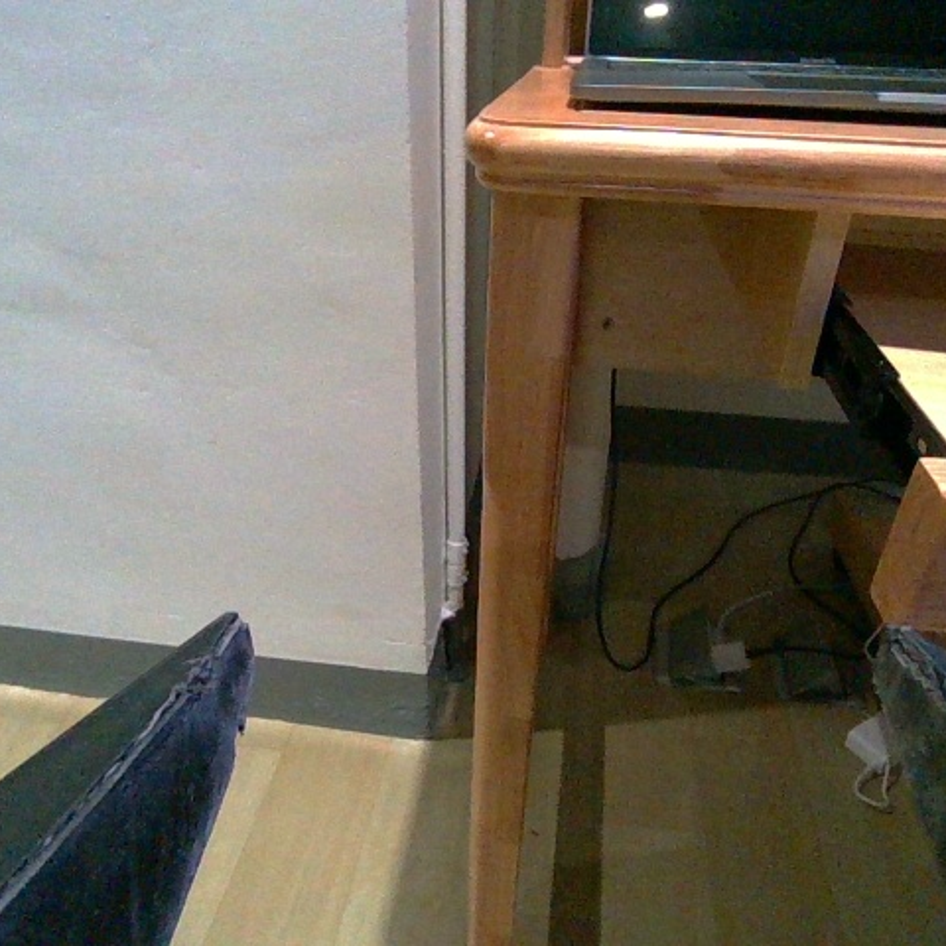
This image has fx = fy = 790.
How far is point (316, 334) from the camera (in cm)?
70.0
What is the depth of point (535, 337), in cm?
35.8
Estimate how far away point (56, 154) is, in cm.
63.6
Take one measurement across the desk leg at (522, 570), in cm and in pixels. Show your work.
Actual size ≈ 4.0 cm
Edges: (481, 568), (550, 572)
Size in pixels = √((550 − 481)² + (572 − 568)²) = 69 px
